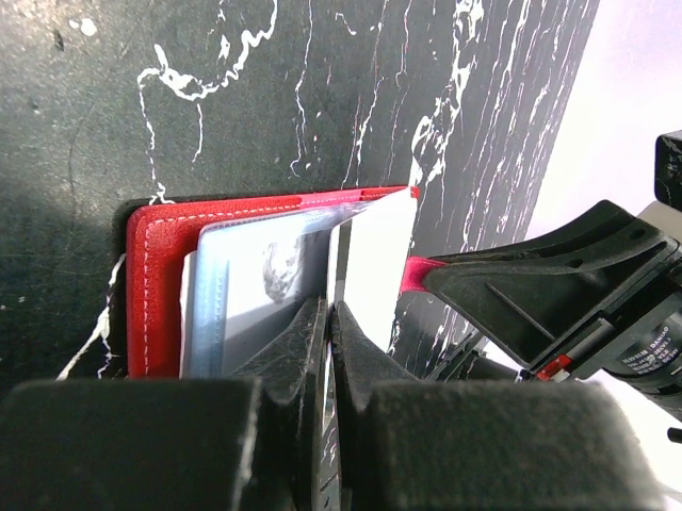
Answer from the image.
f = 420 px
Q1. Which has the larger distance to the camera, the spot at pixel (473, 318) or the spot at pixel (596, 151)?
A1. The spot at pixel (596, 151).

Q2. what is distance of the spot at pixel (223, 28) to the camera
In centimetres, please.
A2. Approx. 9.6 centimetres.

Q3. farther from camera: the spot at pixel (591, 240) or the spot at pixel (410, 130)?
A3. The spot at pixel (591, 240).

Q4. How much distance lies between the spot at pixel (223, 28) and the spot at pixel (473, 318), point to point in centimetres?
A4. Approx. 20.5 centimetres.

Q5. At what distance from the camera does the spot at pixel (433, 50) appear in centimetres?
A5. Approx. 19.1 centimetres.

Q6. I'd like to know the distance between the spot at pixel (433, 50) and the spot at pixel (591, 240). In centimetres, please.
A6. Approx. 14.1 centimetres.

Q7. Depth to the spot at pixel (297, 172), please. In centimetres, please.
A7. Approx. 13.6 centimetres.

Q8. Could you tell me how far apart the spot at pixel (596, 151) and the spot at pixel (297, 172) really are in centimetres?
A8. Approx. 68.4 centimetres.

